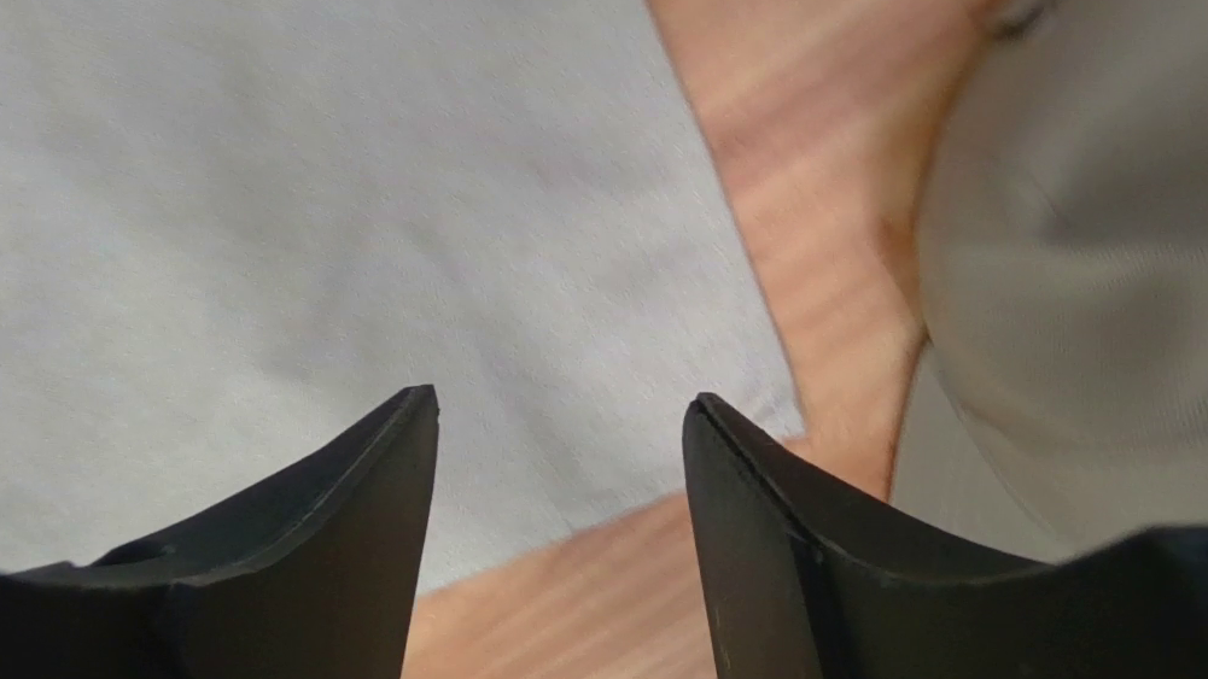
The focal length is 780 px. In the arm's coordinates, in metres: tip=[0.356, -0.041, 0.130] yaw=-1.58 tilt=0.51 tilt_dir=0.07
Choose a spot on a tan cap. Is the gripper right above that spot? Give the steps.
Tan cap: at (1142, 229)
Spot straight below the gripper: (579, 239)
Offset right in the picture ≈ 0.136 m
Offset up in the picture ≈ 0.021 m
Picture right, in the arm's axes = (cos(yaw), sin(yaw)) = (cos(-1.58), sin(-1.58)) = (-0.009, -1.000)
Picture up, in the arm's axes = (-sin(yaw), cos(yaw)) = (1.000, -0.009)
Move = offset right × picture right + offset up × picture up = 0.136 × (-0.009, -1.000) + 0.021 × (1.000, -0.009) = (0.020, -0.136) m
Goal = tip + move = (0.356, -0.041) + (0.020, -0.136) = (0.376, -0.177) m
Distance to move = √(0.020² + (-0.136)²) = 0.137 m
Lined up (within 0.02 m)? 0.137 ≥ 0.02, so no
